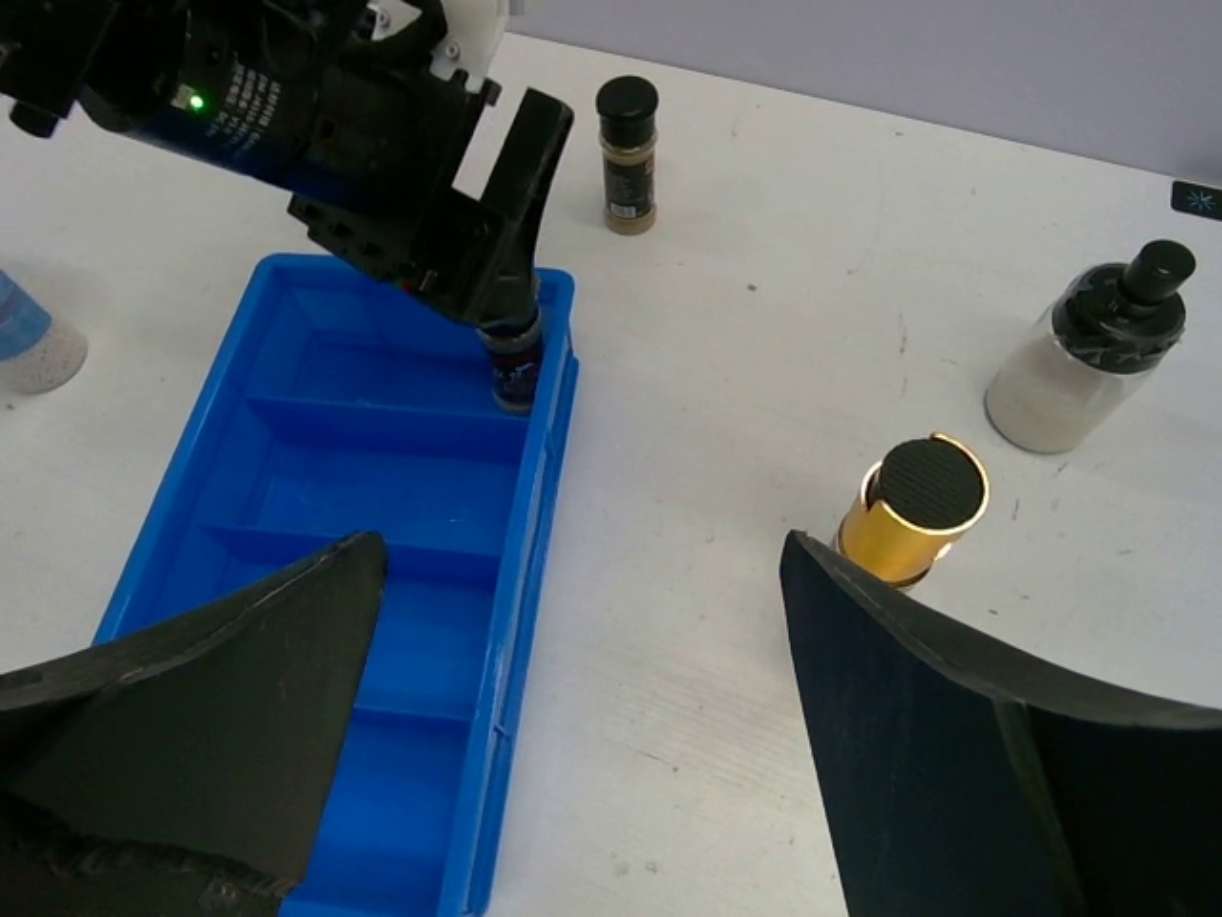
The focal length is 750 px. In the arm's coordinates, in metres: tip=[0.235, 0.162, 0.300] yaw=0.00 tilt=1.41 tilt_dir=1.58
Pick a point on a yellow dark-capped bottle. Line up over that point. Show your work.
Yellow dark-capped bottle: pixel (913, 507)
Going straight down, the gripper lands at: (632, 767)
Error right in the picture ≈ 0.110 m
Error up in the picture ≈ 0.065 m
Picture right, in the arm's axes = (cos(yaw), sin(yaw)) = (cos(0.00), sin(0.00)) = (1.000, 0.000)
Picture up, in the arm's axes = (-sin(yaw), cos(yaw)) = (0.000, 1.000)
Move = error right × picture right + error up × picture up = 0.110 × (1.000, 0.000) + 0.065 × (0.000, 1.000) = (0.110, 0.065) m
Goal = tip + move = (0.235, 0.162) + (0.110, 0.065) = (0.345, 0.227) m
Distance to move = √(0.110² + 0.065²) = 0.128 m
Lined up already (within 0.02 m)? 0.128 ≥ 0.02, so no
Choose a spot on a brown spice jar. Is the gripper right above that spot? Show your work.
Brown spice jar: pixel (627, 153)
Going straight down, the gripper lands at: (632, 767)
Error right in the picture ≈ 0.002 m
Error up in the picture ≈ 0.381 m
Picture right, in the arm's axes = (cos(yaw), sin(yaw)) = (cos(0.00), sin(0.00)) = (1.000, 0.000)
Picture up, in the arm's axes = (-sin(yaw), cos(yaw)) = (0.000, 1.000)
Move = error right × picture right + error up × picture up = 0.002 × (1.000, 0.000) + 0.381 × (0.000, 1.000) = (0.002, 0.381) m
Goal = tip + move = (0.235, 0.162) + (0.002, 0.381) = (0.237, 0.543) m
Distance to move = √(0.002² + 0.381²) = 0.381 m
Lined up (within 0.02 m)? 0.381 ≥ 0.02, so no
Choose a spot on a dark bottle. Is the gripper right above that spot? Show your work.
Dark bottle: pixel (510, 363)
Going straight down, the gripper lands at: (632, 767)
Error right in the picture ≈ -0.069 m
Error up in the picture ≈ 0.217 m
Picture right, in the arm's axes = (cos(yaw), sin(yaw)) = (cos(0.00), sin(0.00)) = (1.000, 0.000)
Picture up, in the arm's axes = (-sin(yaw), cos(yaw)) = (0.000, 1.000)
Move = error right × picture right + error up × picture up = -0.069 × (1.000, 0.000) + 0.217 × (0.000, 1.000) = (-0.069, 0.217) m
Goal = tip + move = (0.235, 0.162) + (-0.069, 0.217) = (0.166, 0.379) m
Distance to move = √((-0.069)² + 0.217²) = 0.228 m
Lined up (within 0.02 m)? 0.228 ≥ 0.02, so no
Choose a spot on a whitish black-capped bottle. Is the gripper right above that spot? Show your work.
Whitish black-capped bottle: pixel (1098, 354)
Going straight down, the gripper lands at: (632, 767)
Error right in the picture ≈ 0.250 m
Error up in the picture ≈ 0.188 m
Picture right, in the arm's axes = (cos(yaw), sin(yaw)) = (cos(0.00), sin(0.00)) = (1.000, 0.000)
Picture up, in the arm's axes = (-sin(yaw), cos(yaw)) = (0.000, 1.000)
Move = error right × picture right + error up × picture up = 0.250 × (1.000, 0.000) + 0.188 × (0.000, 1.000) = (0.250, 0.188) m
Goal = tip + move = (0.235, 0.162) + (0.250, 0.188) = (0.485, 0.350) m
Distance to move = √(0.250² + 0.188²) = 0.313 m
Lined up (within 0.02 m)? 0.313 ≥ 0.02, so no
